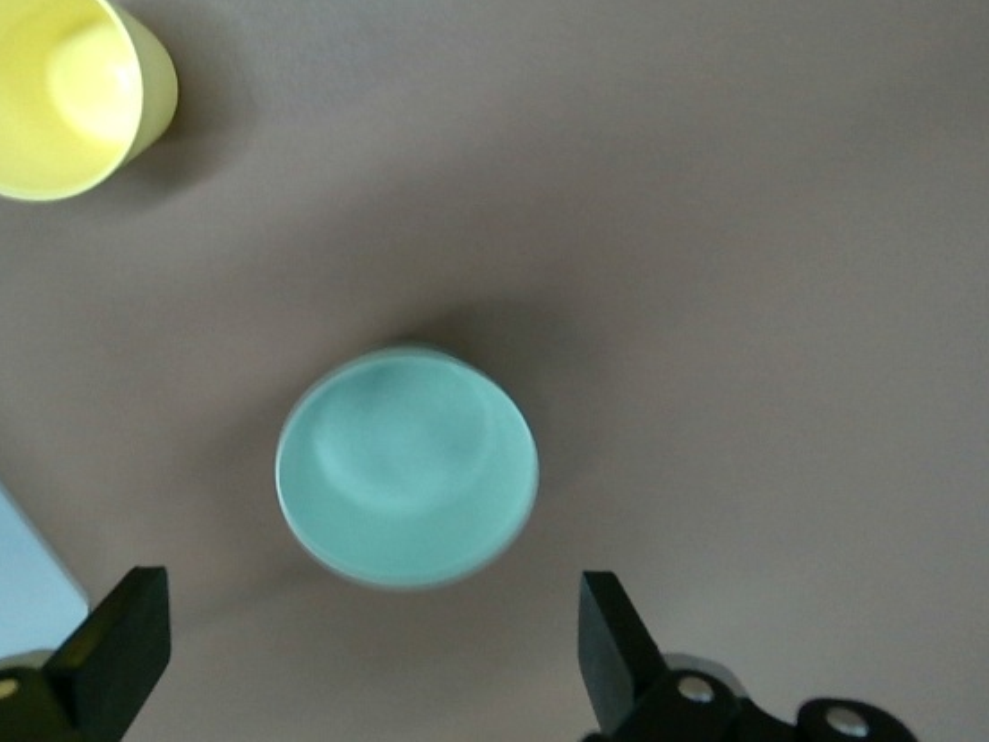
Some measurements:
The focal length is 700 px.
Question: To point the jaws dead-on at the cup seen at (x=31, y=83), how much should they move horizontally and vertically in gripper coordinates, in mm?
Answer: left 143 millimetres, up 145 millimetres

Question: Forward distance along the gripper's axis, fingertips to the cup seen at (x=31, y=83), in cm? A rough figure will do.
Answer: 12 centimetres

